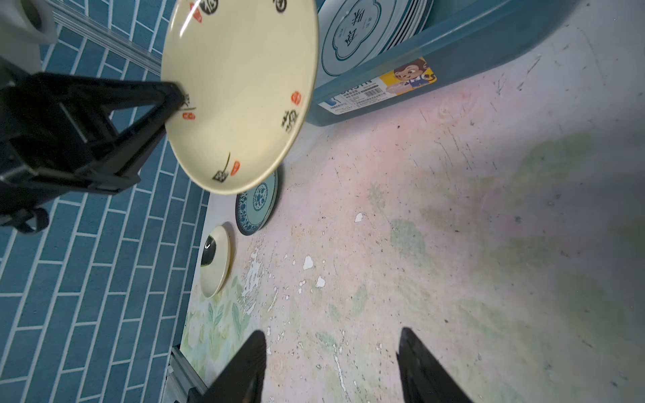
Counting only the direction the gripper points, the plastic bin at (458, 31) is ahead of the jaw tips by 4.5 in.
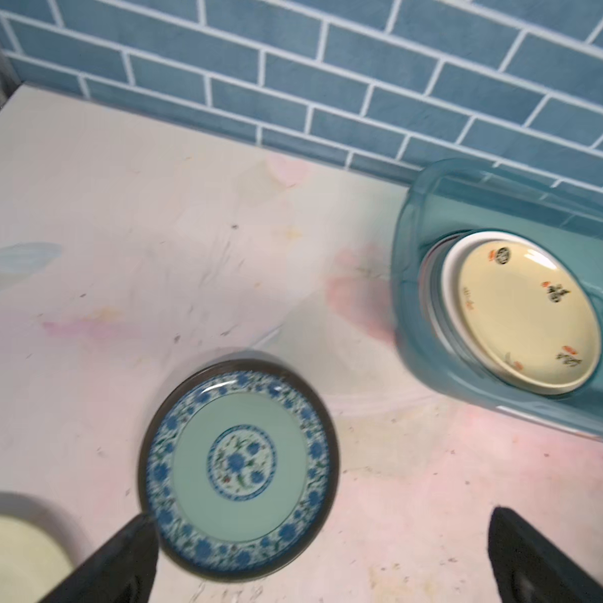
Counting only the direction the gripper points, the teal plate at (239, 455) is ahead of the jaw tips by 5.5 in.
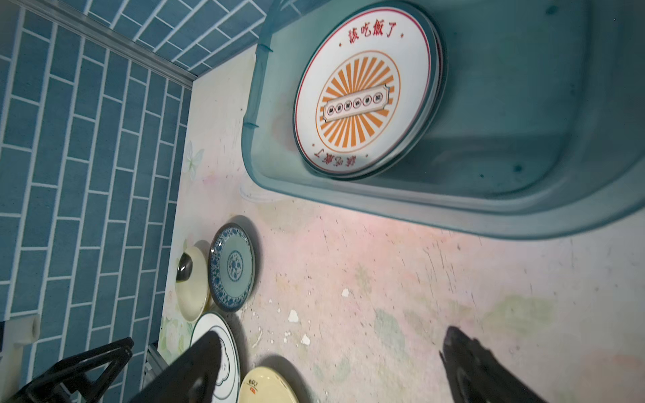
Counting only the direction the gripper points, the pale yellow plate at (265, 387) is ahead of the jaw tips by 5.4 in.
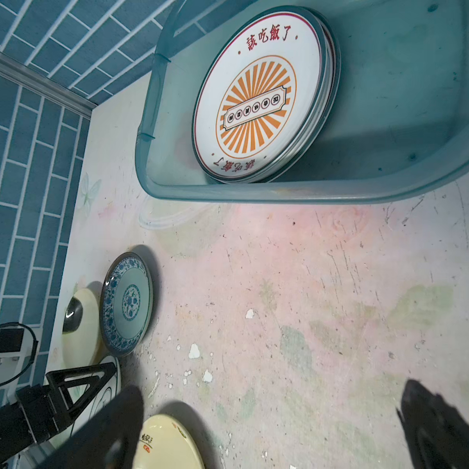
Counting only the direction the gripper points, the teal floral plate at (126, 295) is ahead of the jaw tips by 11.4 in.
